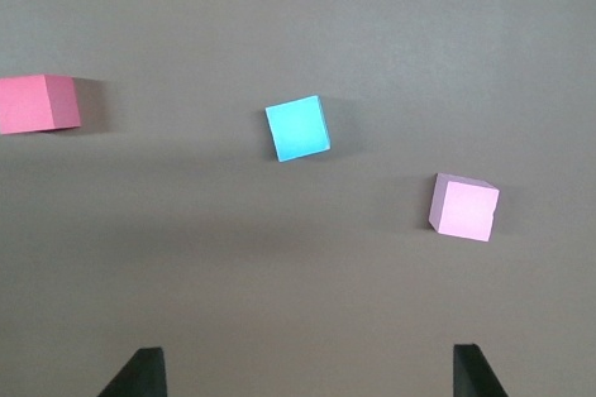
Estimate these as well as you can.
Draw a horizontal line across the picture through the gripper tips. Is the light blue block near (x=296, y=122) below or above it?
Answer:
above
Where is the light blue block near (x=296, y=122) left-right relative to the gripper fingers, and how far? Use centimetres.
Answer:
left: 3.6cm
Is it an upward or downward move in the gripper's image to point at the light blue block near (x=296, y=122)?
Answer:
up
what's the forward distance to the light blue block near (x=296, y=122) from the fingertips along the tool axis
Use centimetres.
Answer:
38.1cm
